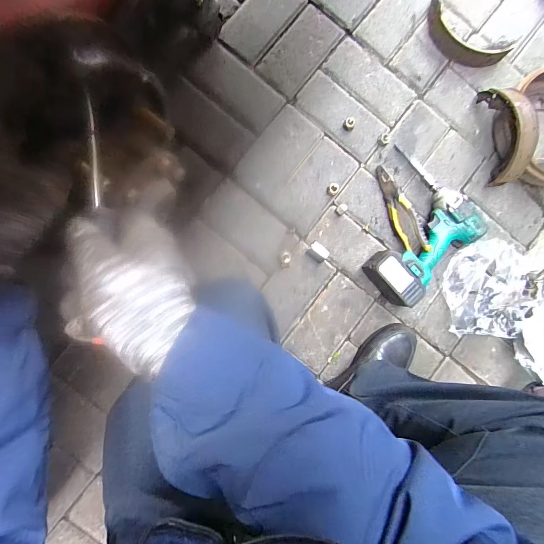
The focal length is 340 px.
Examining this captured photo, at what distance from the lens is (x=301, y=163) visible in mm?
686

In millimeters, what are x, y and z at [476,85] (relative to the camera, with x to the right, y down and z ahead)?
(452, -414, 727)

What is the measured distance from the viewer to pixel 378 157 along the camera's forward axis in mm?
708

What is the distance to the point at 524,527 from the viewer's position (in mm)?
290

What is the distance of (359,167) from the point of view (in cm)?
70.5

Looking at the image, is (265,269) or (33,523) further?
(265,269)

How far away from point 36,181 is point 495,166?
0.821 m

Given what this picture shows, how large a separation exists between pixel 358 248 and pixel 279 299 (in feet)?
0.647

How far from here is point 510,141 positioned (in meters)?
0.666

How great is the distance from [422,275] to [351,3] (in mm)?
599

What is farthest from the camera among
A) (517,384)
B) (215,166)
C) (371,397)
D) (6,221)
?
(517,384)

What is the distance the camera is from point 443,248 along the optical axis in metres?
0.677

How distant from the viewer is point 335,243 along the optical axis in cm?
70.5

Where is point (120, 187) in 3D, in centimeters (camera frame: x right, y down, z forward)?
(-13.1, -7.4, 29.8)

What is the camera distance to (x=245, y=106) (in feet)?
2.256

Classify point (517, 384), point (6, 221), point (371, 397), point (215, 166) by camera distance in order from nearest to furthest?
point (6, 221)
point (371, 397)
point (215, 166)
point (517, 384)

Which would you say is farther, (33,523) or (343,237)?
(343,237)

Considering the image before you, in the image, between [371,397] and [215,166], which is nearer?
[371,397]

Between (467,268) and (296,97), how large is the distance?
51.4 centimetres

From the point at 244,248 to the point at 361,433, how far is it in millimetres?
493

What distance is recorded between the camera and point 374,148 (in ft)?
2.330

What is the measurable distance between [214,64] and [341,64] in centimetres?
26.5

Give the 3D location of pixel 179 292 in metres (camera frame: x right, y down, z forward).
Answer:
(-0.061, 0.013, 0.226)
